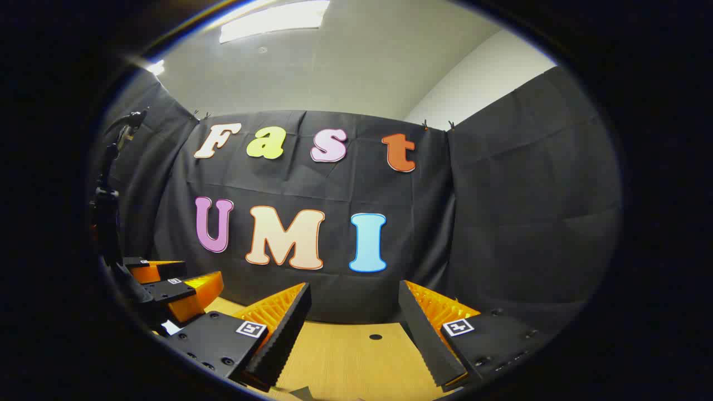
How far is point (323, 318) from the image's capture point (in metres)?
0.709

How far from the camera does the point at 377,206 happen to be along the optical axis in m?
0.883

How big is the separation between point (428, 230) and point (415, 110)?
2.066 meters

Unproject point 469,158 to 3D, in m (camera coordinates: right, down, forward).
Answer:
(0.642, -0.302, 0.834)

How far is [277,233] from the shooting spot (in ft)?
2.538

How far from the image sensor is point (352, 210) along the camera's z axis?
2.854 feet

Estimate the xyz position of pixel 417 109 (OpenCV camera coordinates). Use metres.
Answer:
(0.837, -1.472, 2.006)

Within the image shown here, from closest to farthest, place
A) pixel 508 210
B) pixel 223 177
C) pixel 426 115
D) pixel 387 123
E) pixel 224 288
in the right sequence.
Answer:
pixel 508 210
pixel 224 288
pixel 223 177
pixel 387 123
pixel 426 115

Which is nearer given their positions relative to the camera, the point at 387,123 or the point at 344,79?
the point at 387,123

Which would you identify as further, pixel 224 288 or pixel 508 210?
pixel 224 288

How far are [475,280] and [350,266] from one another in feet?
2.073

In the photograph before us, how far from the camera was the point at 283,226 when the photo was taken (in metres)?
0.791

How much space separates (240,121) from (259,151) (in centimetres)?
39.0

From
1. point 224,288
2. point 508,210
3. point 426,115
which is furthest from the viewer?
point 426,115

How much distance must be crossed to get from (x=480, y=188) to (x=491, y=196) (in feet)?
0.273

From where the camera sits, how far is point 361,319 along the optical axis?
732 millimetres

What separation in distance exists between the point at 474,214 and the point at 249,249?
1.125m

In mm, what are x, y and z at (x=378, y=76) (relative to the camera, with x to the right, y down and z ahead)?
(282, -1838, 1665)

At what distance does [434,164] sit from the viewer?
0.965 metres

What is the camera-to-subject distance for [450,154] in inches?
38.79

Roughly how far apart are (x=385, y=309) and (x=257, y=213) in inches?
33.36

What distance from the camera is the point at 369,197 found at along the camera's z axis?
2.934ft

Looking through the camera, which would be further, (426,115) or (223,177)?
(426,115)
